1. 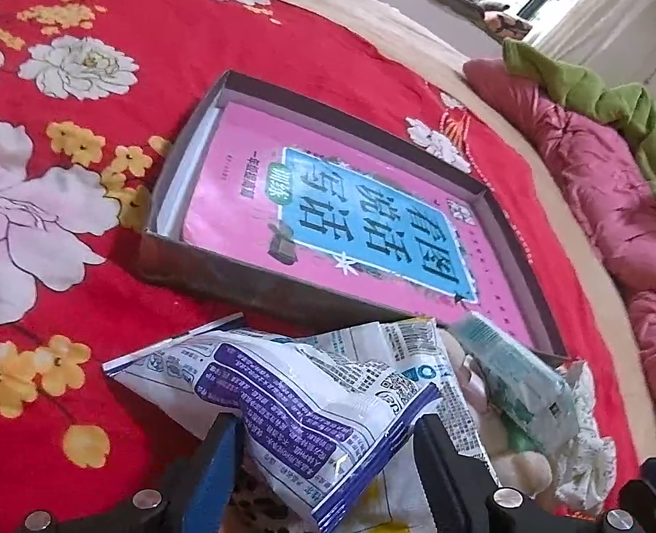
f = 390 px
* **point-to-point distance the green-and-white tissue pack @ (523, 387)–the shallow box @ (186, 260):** 160mm
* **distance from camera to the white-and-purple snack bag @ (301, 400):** 105mm
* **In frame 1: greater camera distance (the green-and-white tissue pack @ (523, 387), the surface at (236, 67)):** The surface at (236, 67)
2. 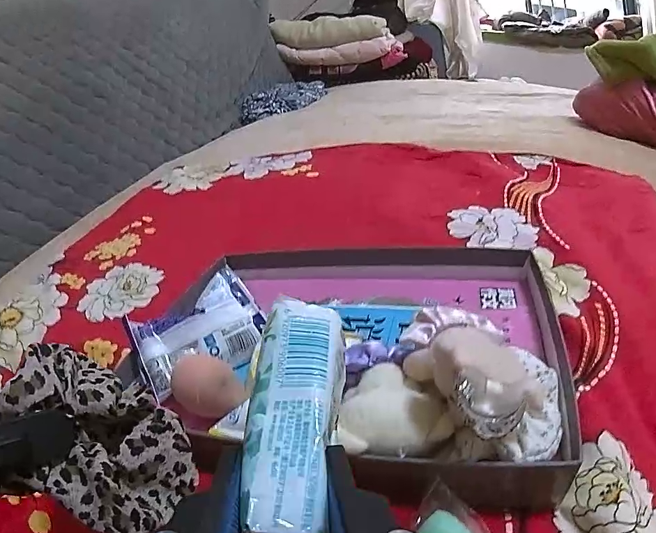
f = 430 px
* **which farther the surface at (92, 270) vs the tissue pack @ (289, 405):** The surface at (92, 270)
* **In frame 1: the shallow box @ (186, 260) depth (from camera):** 167mm
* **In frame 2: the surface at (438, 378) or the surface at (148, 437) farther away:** The surface at (438, 378)
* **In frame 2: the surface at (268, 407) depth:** 112mm
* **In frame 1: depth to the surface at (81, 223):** 176mm
